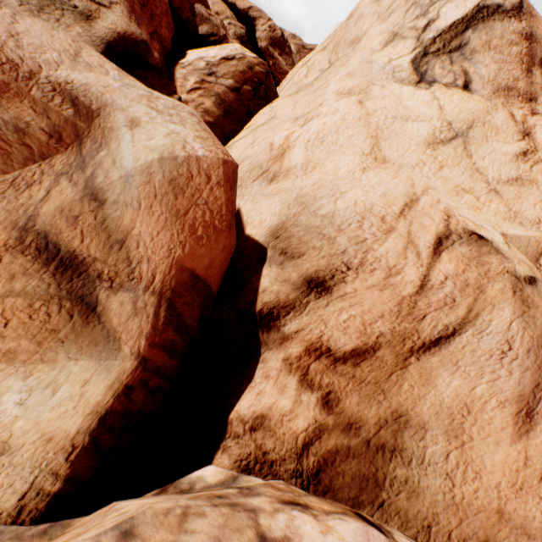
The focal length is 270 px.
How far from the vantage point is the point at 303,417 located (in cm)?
336

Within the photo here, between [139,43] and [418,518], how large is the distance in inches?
372

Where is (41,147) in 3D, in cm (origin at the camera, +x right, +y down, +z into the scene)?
(-326, -175, 386)

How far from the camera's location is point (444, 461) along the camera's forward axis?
322cm

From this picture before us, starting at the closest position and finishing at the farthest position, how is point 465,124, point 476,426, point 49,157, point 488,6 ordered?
point 476,426 → point 49,157 → point 465,124 → point 488,6

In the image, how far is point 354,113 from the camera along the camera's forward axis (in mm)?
5645

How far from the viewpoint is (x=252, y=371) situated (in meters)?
3.91

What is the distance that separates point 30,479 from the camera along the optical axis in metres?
2.61

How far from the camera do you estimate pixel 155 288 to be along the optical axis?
3230 mm

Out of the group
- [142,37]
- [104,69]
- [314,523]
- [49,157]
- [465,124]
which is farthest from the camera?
[142,37]

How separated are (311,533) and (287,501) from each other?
524 mm

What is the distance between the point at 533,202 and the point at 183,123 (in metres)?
6.12

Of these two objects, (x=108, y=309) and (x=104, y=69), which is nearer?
(x=108, y=309)

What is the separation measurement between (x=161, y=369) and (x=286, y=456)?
1909 millimetres

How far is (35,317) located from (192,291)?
6.19ft

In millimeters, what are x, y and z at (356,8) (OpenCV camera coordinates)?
(2912, -8998, 9273)

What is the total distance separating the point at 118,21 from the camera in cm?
540

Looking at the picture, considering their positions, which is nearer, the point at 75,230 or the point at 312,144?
the point at 75,230

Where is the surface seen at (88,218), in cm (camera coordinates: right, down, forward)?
(-231, -66, 343)

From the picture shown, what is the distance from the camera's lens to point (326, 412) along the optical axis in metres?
3.31

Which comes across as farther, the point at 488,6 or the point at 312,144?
the point at 488,6

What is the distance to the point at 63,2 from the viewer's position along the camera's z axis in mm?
4559

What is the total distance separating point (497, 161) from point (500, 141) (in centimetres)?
53
